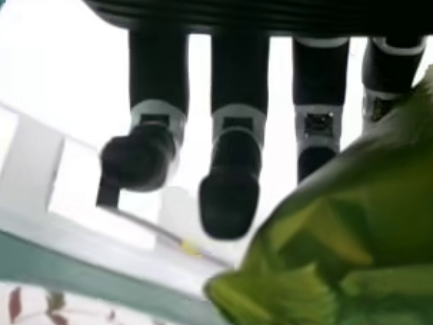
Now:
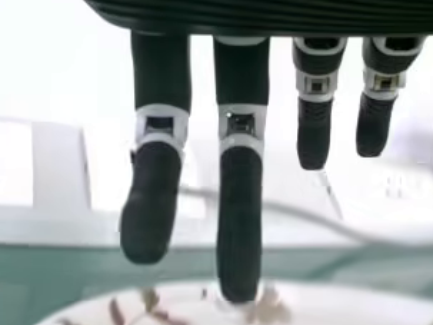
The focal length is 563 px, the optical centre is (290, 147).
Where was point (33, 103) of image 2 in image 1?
[30, 97]
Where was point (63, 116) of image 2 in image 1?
[55, 118]
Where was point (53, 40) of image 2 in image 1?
[68, 45]
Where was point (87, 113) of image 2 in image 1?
[78, 123]
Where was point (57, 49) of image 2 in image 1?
[69, 54]
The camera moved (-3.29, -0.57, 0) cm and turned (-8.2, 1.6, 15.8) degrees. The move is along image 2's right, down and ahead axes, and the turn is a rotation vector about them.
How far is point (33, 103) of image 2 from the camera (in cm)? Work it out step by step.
Same point in image 1: (30, 97)
Lens distortion: too large to triangulate
Depth by eye ≈ 43.0 cm
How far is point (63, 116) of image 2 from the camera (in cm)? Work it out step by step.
Same point in image 1: (55, 118)
Lens distortion: too large to triangulate
Depth by eye ≈ 44.4 cm
